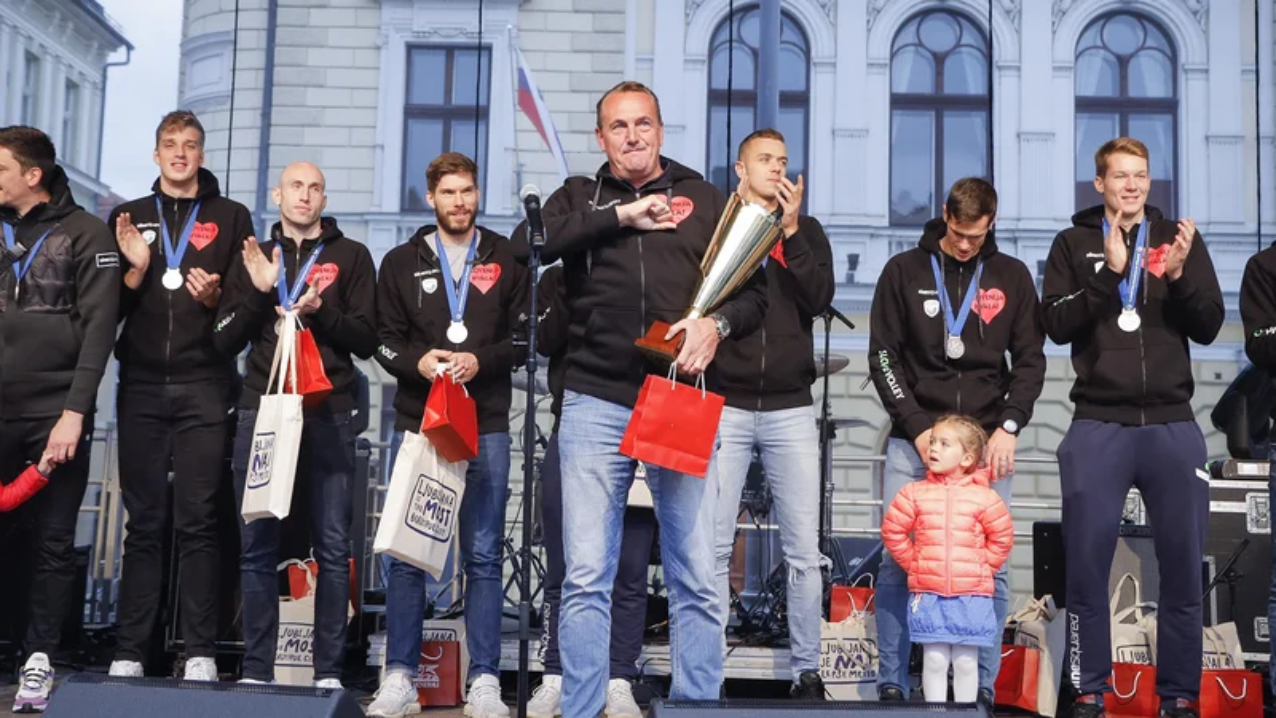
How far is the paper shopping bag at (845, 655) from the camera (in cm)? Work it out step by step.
Edge pixels: (854, 612), (854, 700)
Real span parallel to the image plane ~ 29.8 cm
Span in pixels = 700 - 612 = 88 px
Focal length ~ 1380 px
Depth = focal length * real span / span in pixels = 1380 * 29.8 / 88 = 467.3 cm
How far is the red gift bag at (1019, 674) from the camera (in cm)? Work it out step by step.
Edge pixels: (1018, 644), (1015, 709)
Real span parallel to the image plane ~ 22.0 cm
Span in pixels = sqrt((1018 - 1015)**2 + (709 - 644)**2) = 65 px
Depth = focal length * real span / span in pixels = 1380 * 22.0 / 65 = 467.1 cm
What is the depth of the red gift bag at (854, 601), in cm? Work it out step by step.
Edge pixels: (870, 573), (828, 621)
Real span parallel to the image plane ~ 22.6 cm
Span in pixels = sqrt((870 - 828)**2 + (621 - 573)**2) = 64 px
Depth = focal length * real span / span in pixels = 1380 * 22.6 / 64 = 487.3 cm
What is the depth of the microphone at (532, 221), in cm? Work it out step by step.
Edge pixels: (528, 184), (539, 248)
Real span parallel to the image plane ~ 16.2 cm
Span in pixels = sqrt((539 - 528)**2 + (248 - 184)**2) = 65 px
Depth = focal length * real span / span in pixels = 1380 * 16.2 / 65 = 343.9 cm
